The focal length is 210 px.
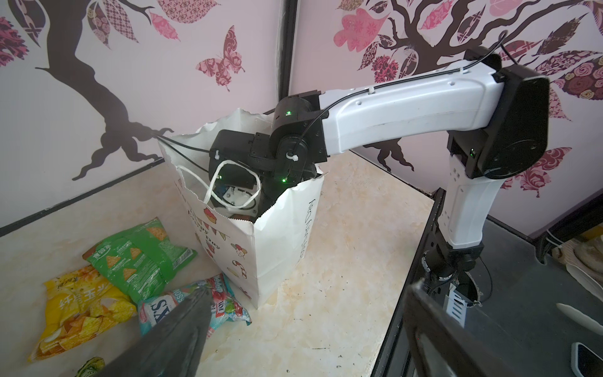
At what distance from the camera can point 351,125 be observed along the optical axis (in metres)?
0.235

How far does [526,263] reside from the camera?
0.577 m

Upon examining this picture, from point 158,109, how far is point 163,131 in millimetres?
63

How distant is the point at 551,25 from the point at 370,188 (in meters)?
0.516

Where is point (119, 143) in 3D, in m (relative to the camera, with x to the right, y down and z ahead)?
(-0.498, -0.091, 0.563)

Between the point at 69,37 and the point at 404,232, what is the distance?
2.833 feet

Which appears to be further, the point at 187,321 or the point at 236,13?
the point at 236,13

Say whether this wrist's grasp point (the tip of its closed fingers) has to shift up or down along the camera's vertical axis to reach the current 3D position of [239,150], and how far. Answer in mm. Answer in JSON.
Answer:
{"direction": "up", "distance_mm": 85}

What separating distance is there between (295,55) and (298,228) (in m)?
0.759

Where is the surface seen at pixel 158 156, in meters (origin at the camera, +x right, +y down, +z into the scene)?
(-0.459, -0.067, 0.658)

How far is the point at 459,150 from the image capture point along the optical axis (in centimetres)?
30.2

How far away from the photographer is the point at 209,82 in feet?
2.271

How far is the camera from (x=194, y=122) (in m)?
0.712

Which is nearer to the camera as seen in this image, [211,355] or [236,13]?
[211,355]

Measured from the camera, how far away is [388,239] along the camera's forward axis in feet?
1.860

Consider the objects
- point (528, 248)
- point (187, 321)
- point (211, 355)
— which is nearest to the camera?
point (187, 321)

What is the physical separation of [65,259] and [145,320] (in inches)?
9.91

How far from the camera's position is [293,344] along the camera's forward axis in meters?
0.381

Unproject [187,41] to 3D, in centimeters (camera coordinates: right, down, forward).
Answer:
(-32.5, -35.8, 58.2)

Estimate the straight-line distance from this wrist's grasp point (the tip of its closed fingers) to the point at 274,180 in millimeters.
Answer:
202

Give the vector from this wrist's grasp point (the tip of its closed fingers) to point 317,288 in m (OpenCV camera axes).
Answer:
(0.028, 0.169, 0.358)

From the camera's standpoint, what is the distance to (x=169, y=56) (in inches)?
22.24

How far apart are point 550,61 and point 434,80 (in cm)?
50.0

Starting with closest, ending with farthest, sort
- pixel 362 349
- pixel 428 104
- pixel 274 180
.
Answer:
pixel 428 104 → pixel 274 180 → pixel 362 349

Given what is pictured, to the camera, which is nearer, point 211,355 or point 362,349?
point 211,355

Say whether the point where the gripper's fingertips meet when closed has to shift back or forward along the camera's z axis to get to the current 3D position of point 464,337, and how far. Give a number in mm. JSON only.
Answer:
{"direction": "back", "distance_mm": 33}

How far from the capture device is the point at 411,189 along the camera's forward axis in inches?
28.31
